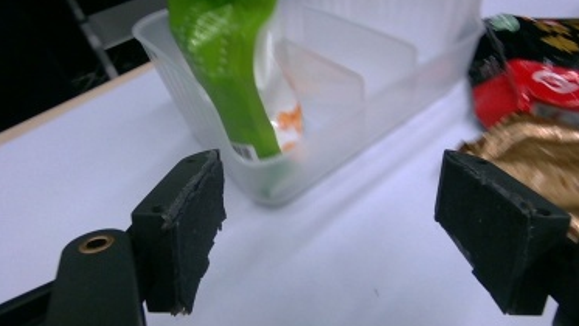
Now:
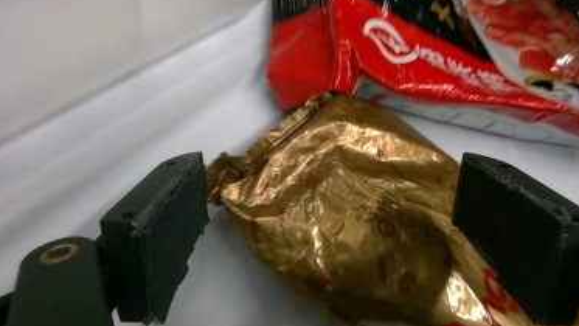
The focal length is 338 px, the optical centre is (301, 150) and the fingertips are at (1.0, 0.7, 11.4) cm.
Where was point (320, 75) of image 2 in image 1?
[508, 106]
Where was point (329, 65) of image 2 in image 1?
[514, 100]
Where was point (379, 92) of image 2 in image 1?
[553, 111]
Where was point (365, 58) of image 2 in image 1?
[537, 93]
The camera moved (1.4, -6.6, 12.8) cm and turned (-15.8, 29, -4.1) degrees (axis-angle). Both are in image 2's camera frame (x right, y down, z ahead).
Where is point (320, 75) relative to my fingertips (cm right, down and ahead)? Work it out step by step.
Same point in image 1: (508, 106)
Lens distortion: small
Without the rotation = (508, 106) rotated by (15.8, -29, 4.1) degrees = (327, 27)
Shift in y = 27 - 75 = -48 px
Pixels from centre = 27 - 150 = -123 px
Depth = (focal length * move down - pixels from centre * move ahead) / shift = (338 * (-6.6) - (-123) * 12.8) / (-48) = (-2230.8 - (-1574.4)) / (-48) = -656.4 / (-48) = 13.7 cm
Right of the camera = (x - centre x) * depth / focal length = (320 - 301) * 13.7 / 338 = 0.8 cm
Down from the camera = (y - centre y) * depth / focal length = (75 - 150) * 13.7 / 338 = -3.0 cm
Offset = (right, down, depth) - fingertips = (0.8, -3.0, 13.7) - (1.0, 0.7, 11.4) = (-0.2, -3.7, 2.3) cm
Is that point where the fingertips would close? no
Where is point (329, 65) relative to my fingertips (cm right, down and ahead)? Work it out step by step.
Same point in image 1: (514, 100)
Lens distortion: small
Without the rotation = (514, 100) rotated by (15.8, -29, 4.1) degrees = (332, 22)
Shift in y = 22 - 65 = -43 px
Pixels from centre = 22 - 150 = -128 px
Depth = (focal length * move down - pixels from centre * move ahead) / shift = (338 * (-6.6) - (-128) * 12.8) / (-43) = (-2230.8 - (-1638.4)) / (-43) = -592.4 / (-43) = 13.8 cm
Right of the camera = (x - centre x) * depth / focal length = (329 - 301) * 13.8 / 338 = 1.1 cm
Down from the camera = (y - centre y) * depth / focal length = (65 - 150) * 13.8 / 338 = -3.5 cm
Offset = (right, down, depth) - fingertips = (1.1, -3.5, 13.8) - (1.0, 0.7, 11.4) = (0.1, -4.2, 2.4) cm
Is that point where the fingertips would close? no
